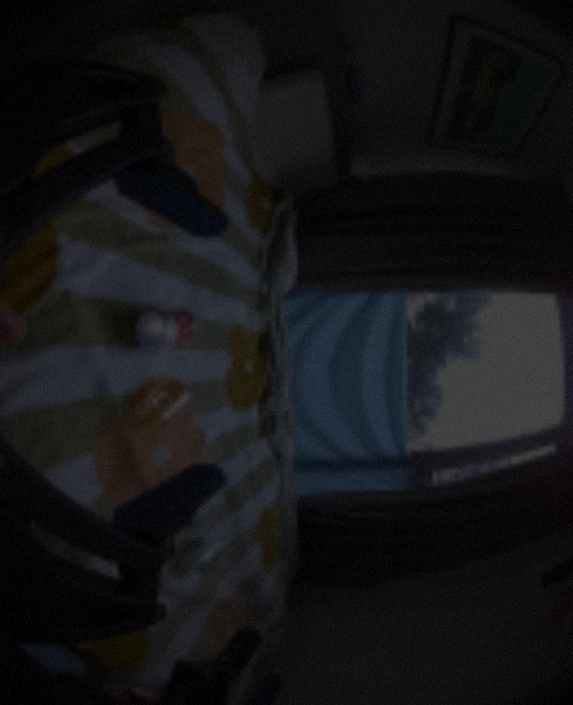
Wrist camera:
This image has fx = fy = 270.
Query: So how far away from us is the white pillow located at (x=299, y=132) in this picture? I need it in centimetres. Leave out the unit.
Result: 72.1
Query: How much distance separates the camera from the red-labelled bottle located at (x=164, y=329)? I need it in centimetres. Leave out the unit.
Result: 36.7
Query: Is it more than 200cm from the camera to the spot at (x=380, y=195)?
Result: no
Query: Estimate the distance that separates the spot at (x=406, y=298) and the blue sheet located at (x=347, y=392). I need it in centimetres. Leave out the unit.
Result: 54.6
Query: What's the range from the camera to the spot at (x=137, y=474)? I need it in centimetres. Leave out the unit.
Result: 33.8
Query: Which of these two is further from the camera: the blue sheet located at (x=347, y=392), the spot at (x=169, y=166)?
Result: blue sheet located at (x=347, y=392)
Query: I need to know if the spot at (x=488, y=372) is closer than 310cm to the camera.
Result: yes
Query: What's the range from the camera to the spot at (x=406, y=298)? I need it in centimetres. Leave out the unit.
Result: 123.1
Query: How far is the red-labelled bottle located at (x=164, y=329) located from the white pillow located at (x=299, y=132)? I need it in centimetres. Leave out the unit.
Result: 83.5
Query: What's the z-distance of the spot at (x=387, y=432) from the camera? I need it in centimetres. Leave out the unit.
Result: 129.4
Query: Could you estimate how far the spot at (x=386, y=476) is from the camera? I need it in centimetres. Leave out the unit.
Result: 128.7
